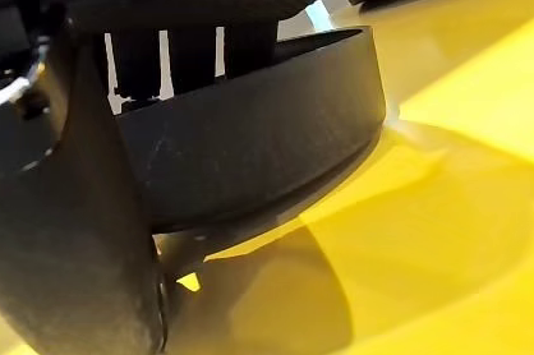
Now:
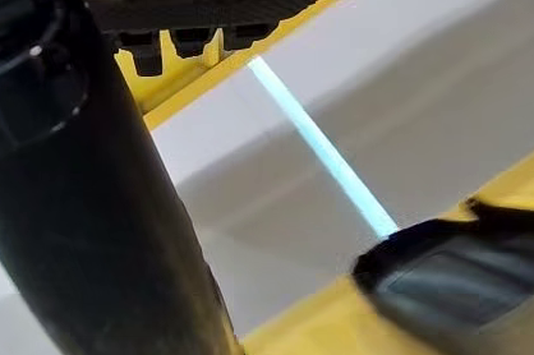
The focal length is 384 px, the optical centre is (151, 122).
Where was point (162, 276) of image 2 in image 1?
on the gripper
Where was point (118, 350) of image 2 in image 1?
on the gripper
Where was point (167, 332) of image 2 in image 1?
on the gripper
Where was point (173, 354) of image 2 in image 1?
on the gripper
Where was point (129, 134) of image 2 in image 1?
on the gripper
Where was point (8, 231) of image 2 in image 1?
on the gripper
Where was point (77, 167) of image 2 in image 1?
on the gripper
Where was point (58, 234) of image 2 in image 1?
on the gripper
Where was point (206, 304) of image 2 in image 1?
on the gripper
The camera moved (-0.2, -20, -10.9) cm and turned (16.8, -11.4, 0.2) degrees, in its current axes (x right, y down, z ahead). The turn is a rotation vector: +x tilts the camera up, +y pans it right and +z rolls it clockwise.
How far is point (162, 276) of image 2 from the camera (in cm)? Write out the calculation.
In image 1: it moves with the camera, so can't triangulate
Depth ~ 7.2 cm
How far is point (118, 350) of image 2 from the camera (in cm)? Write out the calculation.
In image 1: it moves with the camera, so can't triangulate
Depth ~ 7.3 cm
